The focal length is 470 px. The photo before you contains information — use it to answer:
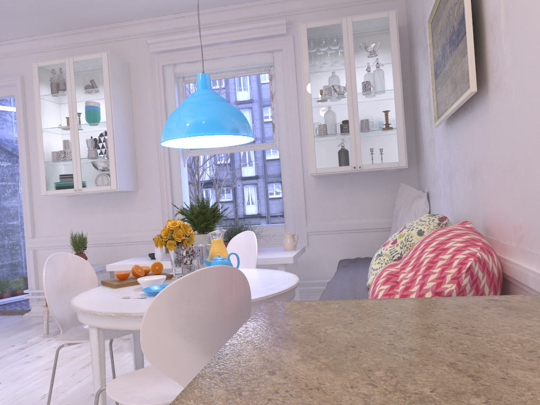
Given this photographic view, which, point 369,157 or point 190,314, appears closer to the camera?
point 190,314

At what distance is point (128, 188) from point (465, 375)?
4409mm

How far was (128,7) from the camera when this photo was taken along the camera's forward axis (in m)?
4.36

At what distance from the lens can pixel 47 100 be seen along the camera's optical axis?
4509 millimetres

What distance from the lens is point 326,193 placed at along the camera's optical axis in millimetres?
4389

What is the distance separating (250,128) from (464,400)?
94.4 inches

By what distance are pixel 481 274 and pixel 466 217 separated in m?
0.83

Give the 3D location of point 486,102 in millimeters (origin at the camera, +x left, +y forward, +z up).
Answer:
(-847, 1831, 391)

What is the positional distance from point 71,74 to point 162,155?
113 centimetres

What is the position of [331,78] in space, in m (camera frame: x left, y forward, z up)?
(-0.52, 3.97, 1.06)

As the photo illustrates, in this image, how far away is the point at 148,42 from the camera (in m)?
4.59

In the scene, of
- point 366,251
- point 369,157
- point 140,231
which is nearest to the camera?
point 369,157

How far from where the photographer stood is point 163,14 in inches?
180

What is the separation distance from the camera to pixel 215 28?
4.58m

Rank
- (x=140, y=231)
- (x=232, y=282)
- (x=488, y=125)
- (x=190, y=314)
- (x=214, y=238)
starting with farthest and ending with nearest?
(x=140, y=231) > (x=214, y=238) > (x=488, y=125) > (x=232, y=282) > (x=190, y=314)

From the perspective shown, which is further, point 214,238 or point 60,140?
point 60,140

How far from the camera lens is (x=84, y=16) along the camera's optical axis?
4.49 metres

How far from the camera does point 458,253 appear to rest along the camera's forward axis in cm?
160

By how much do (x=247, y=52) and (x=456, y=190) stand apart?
2.71 m

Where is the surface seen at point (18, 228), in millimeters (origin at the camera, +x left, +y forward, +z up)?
(3154, 5870, -328)

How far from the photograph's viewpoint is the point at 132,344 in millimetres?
2743

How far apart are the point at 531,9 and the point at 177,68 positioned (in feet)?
12.7

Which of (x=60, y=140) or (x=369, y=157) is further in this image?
(x=60, y=140)
